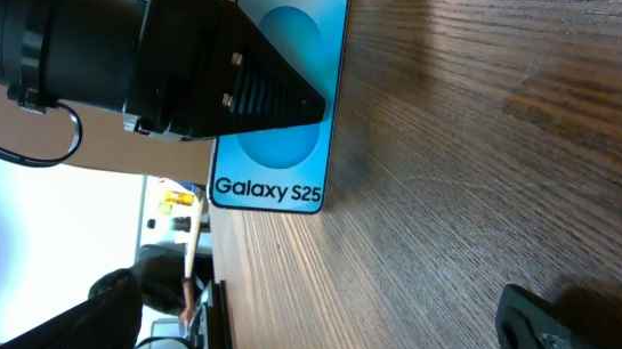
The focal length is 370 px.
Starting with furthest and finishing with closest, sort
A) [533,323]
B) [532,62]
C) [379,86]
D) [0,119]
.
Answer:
[0,119]
[379,86]
[532,62]
[533,323]

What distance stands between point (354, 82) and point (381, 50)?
0.029m

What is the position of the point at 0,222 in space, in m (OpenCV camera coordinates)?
(-2.364, 0.368, 2.869)

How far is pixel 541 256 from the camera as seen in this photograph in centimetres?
9.5

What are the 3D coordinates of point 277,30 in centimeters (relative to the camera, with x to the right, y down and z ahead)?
(-1.9, -8.3, 21.0)

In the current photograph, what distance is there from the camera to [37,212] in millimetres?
2880

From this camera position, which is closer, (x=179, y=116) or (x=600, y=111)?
(x=600, y=111)

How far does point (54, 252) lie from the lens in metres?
2.942

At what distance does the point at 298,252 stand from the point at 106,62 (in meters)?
0.168

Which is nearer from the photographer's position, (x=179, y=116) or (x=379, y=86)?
(x=179, y=116)

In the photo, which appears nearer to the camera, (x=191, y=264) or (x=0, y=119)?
(x=0, y=119)

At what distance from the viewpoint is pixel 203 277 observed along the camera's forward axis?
2476mm

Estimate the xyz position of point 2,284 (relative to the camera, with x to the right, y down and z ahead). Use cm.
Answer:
(-237.8, 85.0, 291.9)

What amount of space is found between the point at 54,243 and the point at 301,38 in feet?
11.251

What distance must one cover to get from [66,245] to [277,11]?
339.4 centimetres

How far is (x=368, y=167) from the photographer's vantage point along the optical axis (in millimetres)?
185

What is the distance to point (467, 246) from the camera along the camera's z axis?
11.9 centimetres

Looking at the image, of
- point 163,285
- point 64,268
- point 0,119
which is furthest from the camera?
point 64,268

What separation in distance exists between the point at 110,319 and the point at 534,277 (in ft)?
0.342

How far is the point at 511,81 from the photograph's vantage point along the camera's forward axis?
0.110 m

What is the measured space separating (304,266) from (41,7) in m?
0.192

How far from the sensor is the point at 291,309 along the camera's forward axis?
0.261 m

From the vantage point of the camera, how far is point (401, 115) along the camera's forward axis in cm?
16.3
